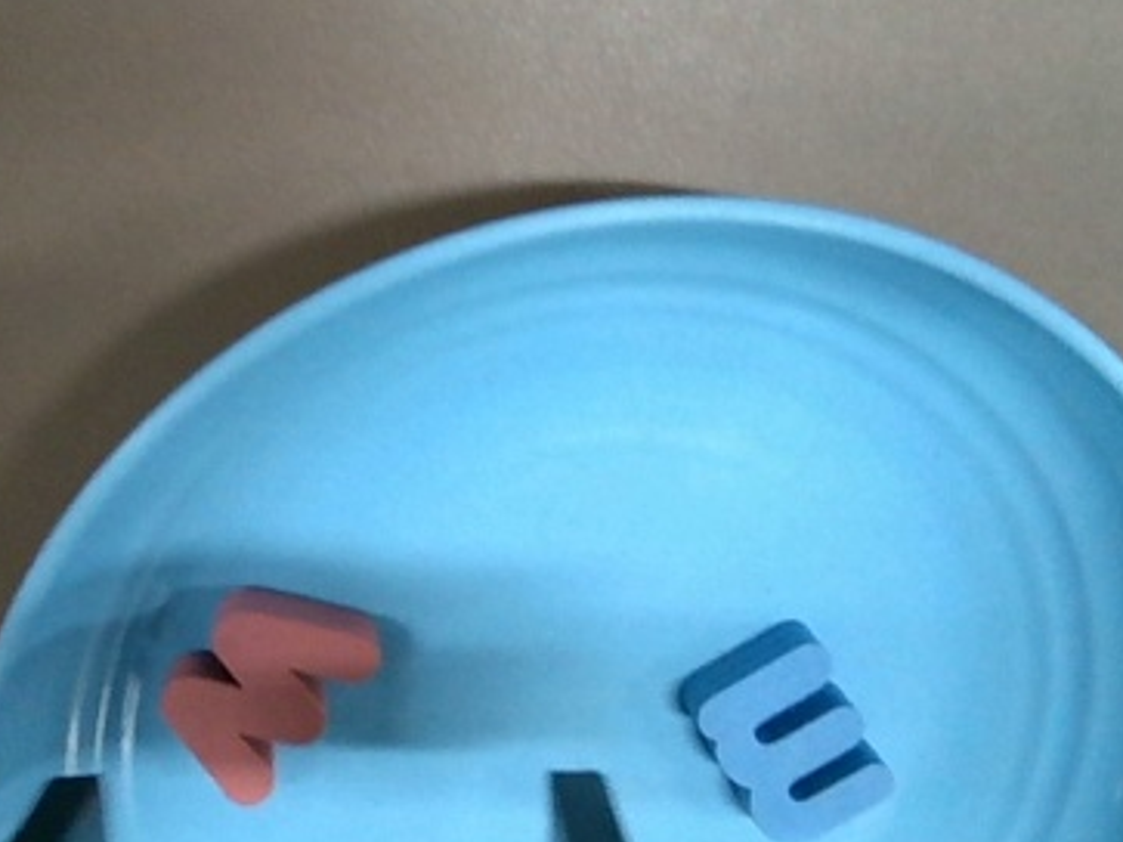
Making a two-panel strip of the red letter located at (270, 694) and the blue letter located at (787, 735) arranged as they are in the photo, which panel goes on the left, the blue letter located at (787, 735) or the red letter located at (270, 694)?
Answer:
The red letter.
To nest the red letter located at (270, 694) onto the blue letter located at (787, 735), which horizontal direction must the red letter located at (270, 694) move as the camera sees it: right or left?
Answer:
Right.
